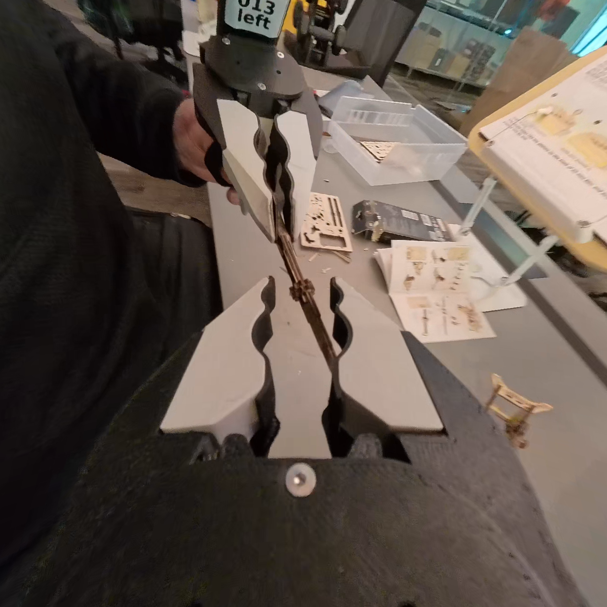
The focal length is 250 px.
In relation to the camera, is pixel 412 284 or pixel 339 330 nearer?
pixel 339 330

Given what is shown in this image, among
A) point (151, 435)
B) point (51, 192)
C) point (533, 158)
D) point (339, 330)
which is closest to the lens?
point (151, 435)

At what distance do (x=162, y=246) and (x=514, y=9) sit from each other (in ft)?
21.363

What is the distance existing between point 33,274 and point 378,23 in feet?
6.430

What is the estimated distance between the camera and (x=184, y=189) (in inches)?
58.18

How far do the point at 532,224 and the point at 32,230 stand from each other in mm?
3030

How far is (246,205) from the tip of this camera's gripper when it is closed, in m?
0.064

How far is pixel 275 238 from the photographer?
163 mm

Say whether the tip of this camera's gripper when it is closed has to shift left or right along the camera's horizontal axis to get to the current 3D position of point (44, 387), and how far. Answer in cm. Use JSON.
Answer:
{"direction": "left", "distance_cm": 14.3}

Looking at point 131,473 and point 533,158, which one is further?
point 533,158

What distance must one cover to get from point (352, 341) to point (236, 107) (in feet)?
0.591

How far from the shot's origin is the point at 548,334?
0.454m

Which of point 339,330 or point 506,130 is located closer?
point 339,330

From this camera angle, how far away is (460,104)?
391.3 centimetres

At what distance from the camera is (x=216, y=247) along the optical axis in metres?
0.382

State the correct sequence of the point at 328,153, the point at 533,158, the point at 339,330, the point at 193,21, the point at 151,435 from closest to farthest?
the point at 151,435, the point at 339,330, the point at 533,158, the point at 328,153, the point at 193,21

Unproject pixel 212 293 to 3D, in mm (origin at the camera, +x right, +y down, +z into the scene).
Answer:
(-124, -14, 347)

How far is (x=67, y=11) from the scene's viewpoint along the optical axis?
2381 millimetres

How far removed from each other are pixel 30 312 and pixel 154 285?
0.634 ft

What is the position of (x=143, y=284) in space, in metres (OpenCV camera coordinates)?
(-0.136, -0.017, 0.216)

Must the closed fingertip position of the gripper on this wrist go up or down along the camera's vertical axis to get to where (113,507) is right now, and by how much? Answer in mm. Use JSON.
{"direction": "down", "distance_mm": 54}

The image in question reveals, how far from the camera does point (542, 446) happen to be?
1.068 ft

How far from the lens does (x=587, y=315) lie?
0.515 m

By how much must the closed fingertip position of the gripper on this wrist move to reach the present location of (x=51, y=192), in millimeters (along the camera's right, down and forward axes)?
(-152, -52, 1)

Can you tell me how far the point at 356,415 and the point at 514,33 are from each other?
6756 mm

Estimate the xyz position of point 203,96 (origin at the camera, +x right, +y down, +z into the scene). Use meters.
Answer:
(-0.066, -0.136, 0.167)

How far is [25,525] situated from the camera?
6.13 inches
